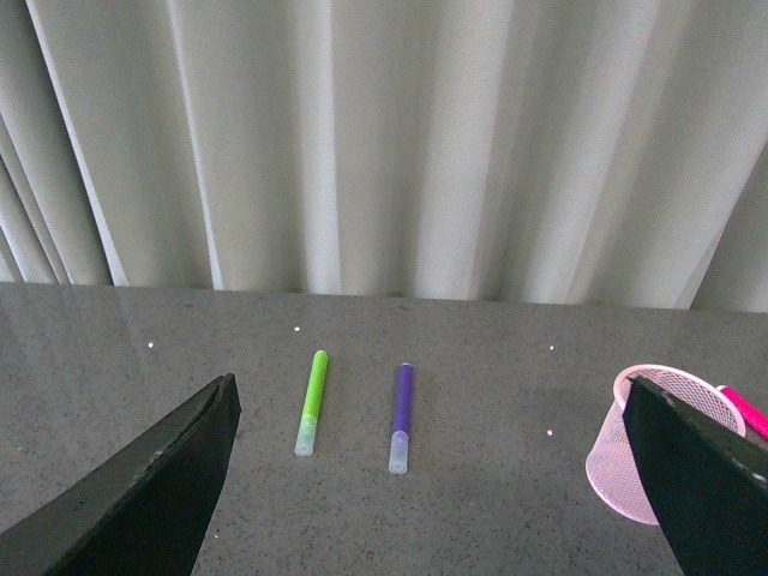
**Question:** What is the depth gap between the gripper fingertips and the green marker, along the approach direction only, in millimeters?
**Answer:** The green marker is 238 mm ahead.

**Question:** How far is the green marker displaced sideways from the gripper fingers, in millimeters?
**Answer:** Roughly 81 mm left for the green marker.

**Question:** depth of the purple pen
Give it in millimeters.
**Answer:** Roughly 459 mm from the viewpoint.

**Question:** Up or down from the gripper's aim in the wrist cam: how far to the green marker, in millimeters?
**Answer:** Looks like 268 mm down.

